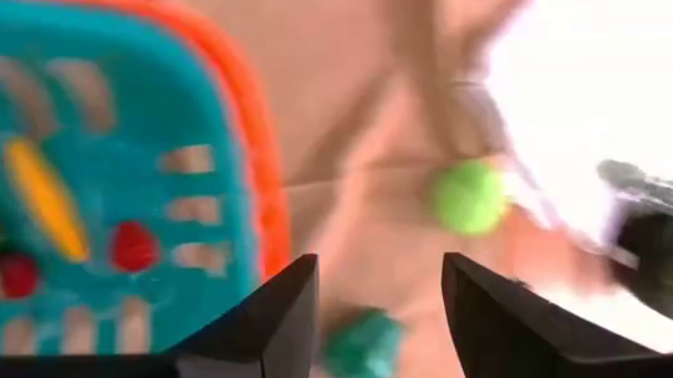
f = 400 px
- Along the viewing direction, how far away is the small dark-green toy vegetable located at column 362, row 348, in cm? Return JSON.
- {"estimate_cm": 24.1}
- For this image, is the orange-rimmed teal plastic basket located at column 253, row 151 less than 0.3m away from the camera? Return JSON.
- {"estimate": true}
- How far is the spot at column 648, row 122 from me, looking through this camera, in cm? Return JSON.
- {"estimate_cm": 34.3}
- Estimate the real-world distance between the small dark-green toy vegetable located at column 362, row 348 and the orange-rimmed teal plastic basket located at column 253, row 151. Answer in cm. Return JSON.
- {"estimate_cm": 14.5}
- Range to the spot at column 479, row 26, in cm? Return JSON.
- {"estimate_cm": 28.3}
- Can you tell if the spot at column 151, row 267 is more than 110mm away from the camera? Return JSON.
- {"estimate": true}
